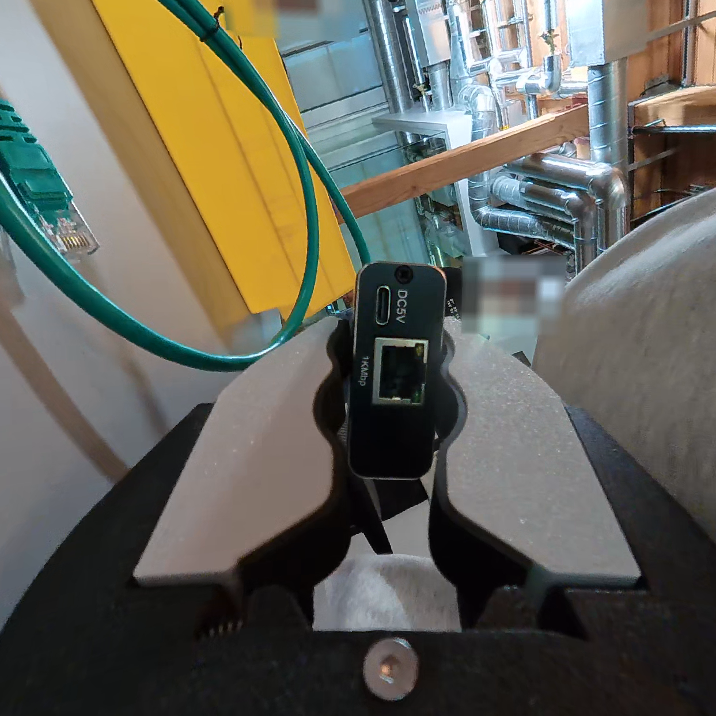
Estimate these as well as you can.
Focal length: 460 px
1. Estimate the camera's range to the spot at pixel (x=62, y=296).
In camera coordinates, the spot at pixel (x=62, y=296) has a depth of 14 centimetres.
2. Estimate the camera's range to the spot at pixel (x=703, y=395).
In camera coordinates, the spot at pixel (x=703, y=395) has a depth of 9 centimetres.
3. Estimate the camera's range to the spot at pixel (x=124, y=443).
In camera coordinates, the spot at pixel (x=124, y=443) has a depth of 14 centimetres.
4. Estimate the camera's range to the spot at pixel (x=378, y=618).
In camera coordinates, the spot at pixel (x=378, y=618) has a depth of 21 centimetres.
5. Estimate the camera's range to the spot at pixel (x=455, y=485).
In camera coordinates, the spot at pixel (x=455, y=485) has a depth of 7 centimetres.
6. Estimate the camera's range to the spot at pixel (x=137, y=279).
In camera coordinates, the spot at pixel (x=137, y=279) has a depth of 20 centimetres.
